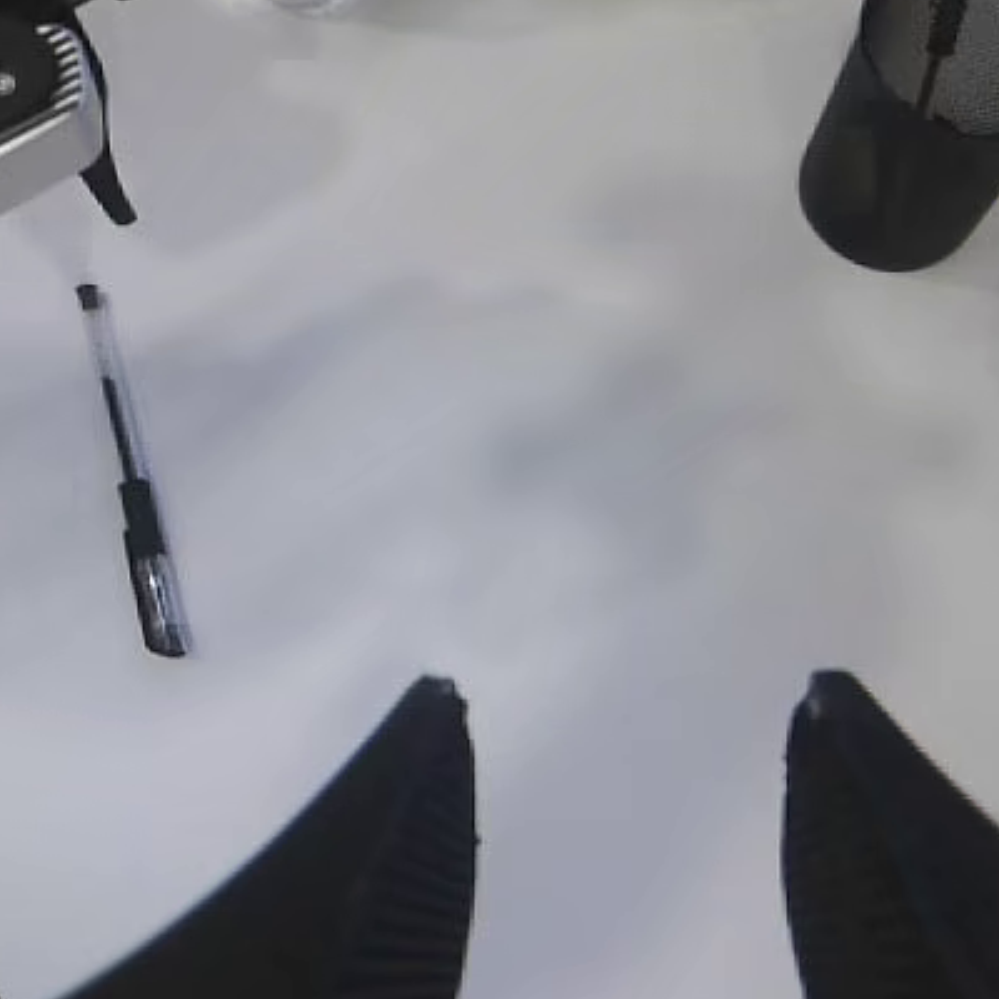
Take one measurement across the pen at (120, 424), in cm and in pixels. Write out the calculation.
True size: about 15.0 cm
Endpoints: (92, 286), (169, 655)
Size in the image = sqrt((169 - 92)^2 + (655 - 286)^2) = 377 px
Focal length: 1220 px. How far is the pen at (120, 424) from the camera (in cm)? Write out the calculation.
Depth = focal length * true size / size in the image = 1220 * 15.0 / 377 = 48.5 cm
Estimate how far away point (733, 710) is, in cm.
45.3
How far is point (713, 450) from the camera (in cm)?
48.5
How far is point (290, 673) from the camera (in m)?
0.443
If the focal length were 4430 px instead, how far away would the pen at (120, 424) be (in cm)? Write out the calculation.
Depth = focal length * true size / size in the image = 4430 * 15.0 / 377 = 176.3 cm
